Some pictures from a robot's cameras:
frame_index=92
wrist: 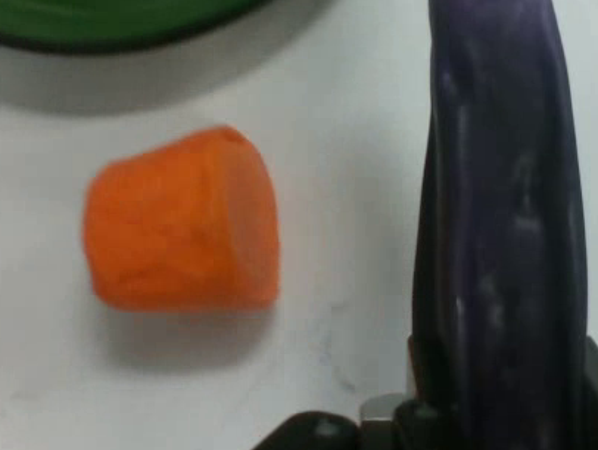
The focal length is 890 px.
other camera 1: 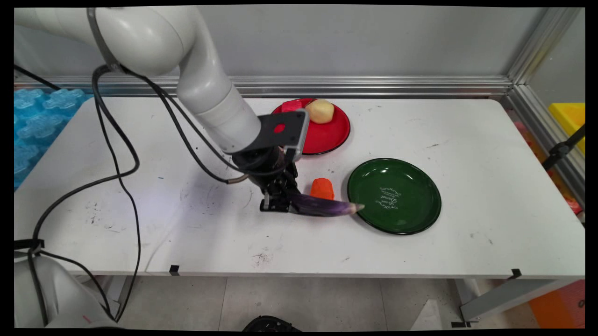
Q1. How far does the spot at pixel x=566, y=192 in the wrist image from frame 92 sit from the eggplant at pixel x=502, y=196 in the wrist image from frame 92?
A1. approximately 1.2 cm

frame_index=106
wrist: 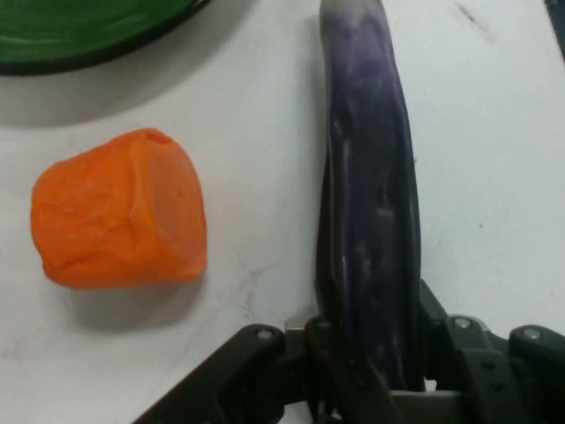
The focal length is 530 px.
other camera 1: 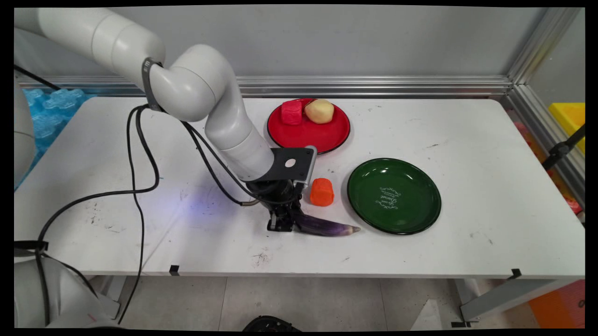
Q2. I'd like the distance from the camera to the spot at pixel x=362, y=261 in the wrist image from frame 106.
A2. approximately 15.8 cm

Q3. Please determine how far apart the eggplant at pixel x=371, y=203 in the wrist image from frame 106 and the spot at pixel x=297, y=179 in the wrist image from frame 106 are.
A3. approximately 6.9 cm

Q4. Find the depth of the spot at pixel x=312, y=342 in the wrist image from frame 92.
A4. approximately 29.9 cm

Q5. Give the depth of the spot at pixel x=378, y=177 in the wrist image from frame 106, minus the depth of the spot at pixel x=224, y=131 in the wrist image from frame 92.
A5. -10.8 cm

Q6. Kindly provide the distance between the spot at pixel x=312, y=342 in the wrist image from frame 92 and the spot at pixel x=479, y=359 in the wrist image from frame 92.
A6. approximately 14.8 cm

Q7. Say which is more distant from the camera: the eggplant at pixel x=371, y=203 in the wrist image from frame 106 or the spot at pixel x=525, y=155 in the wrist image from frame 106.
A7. the spot at pixel x=525, y=155 in the wrist image from frame 106

